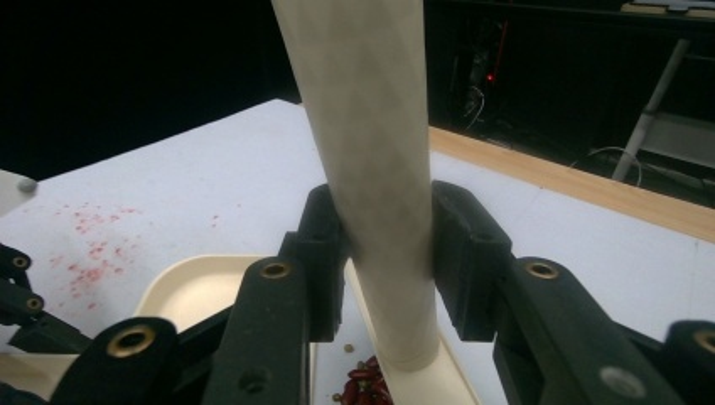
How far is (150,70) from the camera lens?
99.1cm

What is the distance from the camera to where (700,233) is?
323mm

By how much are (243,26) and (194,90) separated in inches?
11.02

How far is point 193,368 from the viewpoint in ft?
0.20

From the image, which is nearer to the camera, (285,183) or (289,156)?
(285,183)

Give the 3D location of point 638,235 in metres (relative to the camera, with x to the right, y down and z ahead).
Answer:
(0.229, 0.027, 0.296)

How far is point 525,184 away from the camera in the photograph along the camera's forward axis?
36.0 centimetres

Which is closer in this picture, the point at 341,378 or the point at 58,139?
the point at 341,378

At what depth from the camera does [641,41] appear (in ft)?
4.08

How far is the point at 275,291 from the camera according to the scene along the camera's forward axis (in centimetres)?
6.4

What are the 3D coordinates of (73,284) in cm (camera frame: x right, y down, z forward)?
(-19.9, 5.8, 25.5)

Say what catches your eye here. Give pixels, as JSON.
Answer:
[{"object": "flat cream blade", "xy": [422, 375]}]

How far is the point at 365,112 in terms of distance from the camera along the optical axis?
0.218ft

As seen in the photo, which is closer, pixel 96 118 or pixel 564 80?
pixel 96 118

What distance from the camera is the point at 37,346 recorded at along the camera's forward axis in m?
0.18

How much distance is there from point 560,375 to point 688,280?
0.29 meters

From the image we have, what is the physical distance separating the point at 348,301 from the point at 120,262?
17.5cm

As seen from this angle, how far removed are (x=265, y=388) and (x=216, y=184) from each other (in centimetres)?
34.6
